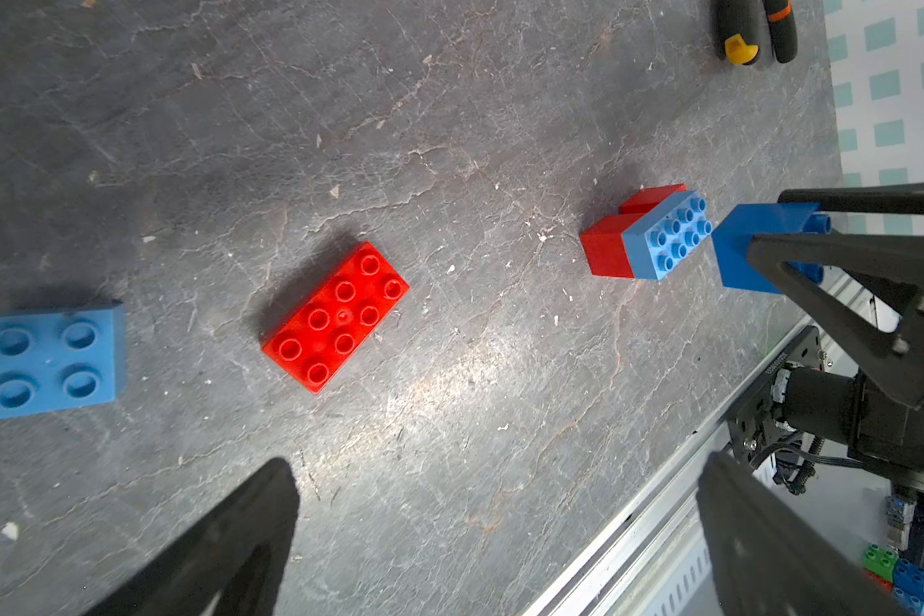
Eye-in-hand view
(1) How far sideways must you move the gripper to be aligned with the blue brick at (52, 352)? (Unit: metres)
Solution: left by 0.153 meters
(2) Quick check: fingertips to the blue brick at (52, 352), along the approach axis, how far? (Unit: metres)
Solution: ~0.051 meters
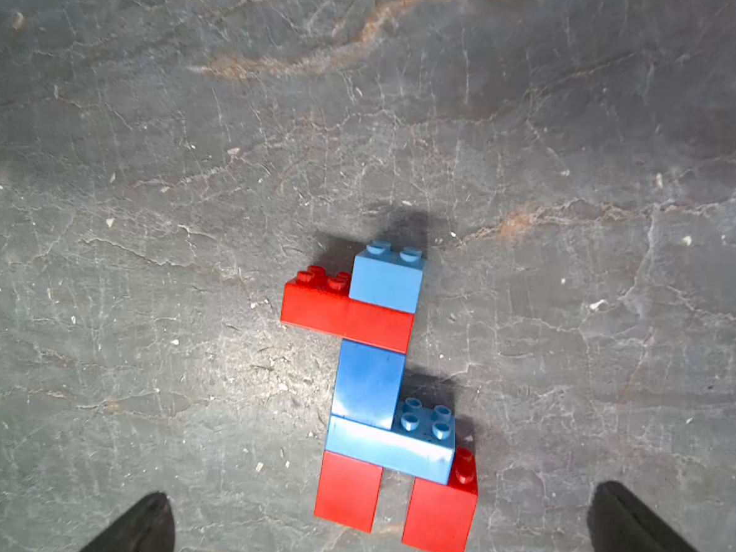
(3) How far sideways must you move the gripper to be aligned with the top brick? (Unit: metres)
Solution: right by 0.004 meters
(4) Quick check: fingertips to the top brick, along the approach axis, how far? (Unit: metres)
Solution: ~0.114 meters
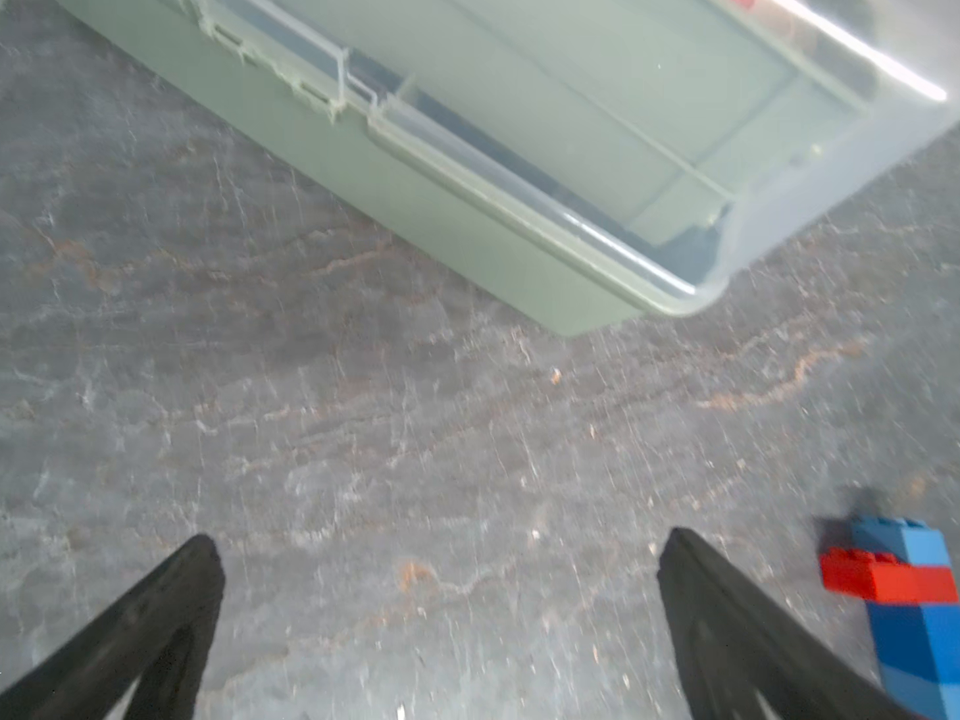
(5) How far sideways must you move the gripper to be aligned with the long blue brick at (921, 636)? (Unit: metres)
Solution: right by 0.294 meters
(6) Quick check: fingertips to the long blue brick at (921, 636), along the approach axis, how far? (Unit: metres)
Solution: ~0.092 meters
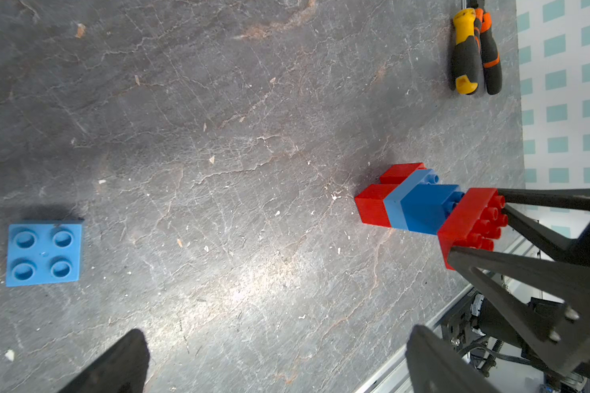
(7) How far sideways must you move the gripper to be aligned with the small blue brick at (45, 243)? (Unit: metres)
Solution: left by 0.129 meters
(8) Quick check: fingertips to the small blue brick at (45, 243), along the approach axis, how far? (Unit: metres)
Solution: ~0.061 meters
